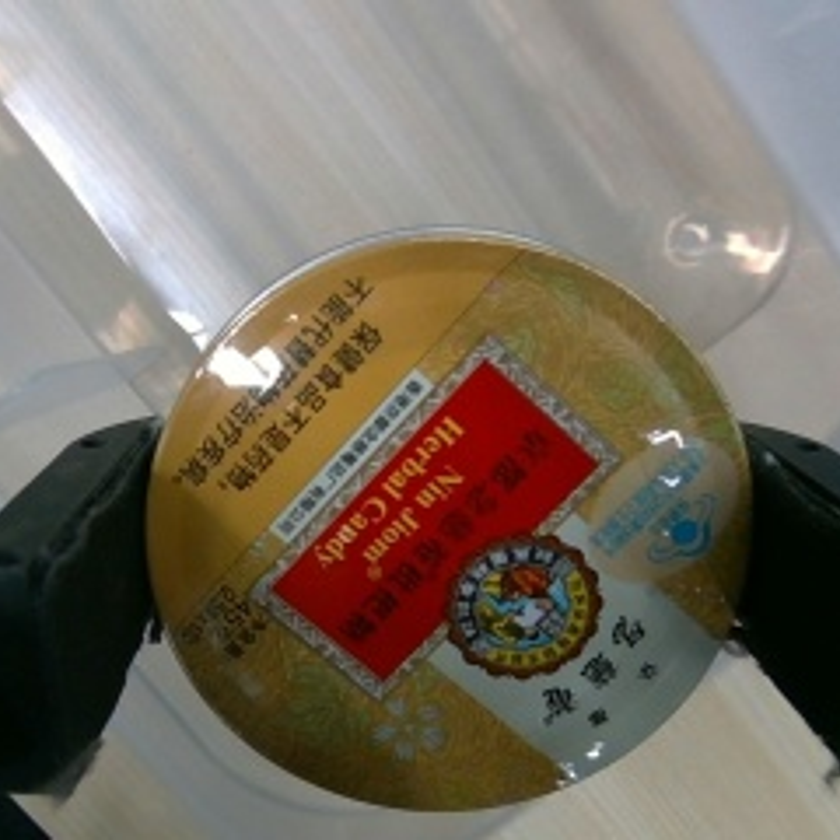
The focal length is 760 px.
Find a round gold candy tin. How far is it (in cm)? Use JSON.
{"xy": [449, 491], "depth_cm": 8.1}
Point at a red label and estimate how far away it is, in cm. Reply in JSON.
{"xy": [491, 463], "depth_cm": 8.1}
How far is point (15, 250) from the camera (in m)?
0.201
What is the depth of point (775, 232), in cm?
20.7
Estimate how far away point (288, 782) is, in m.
0.225
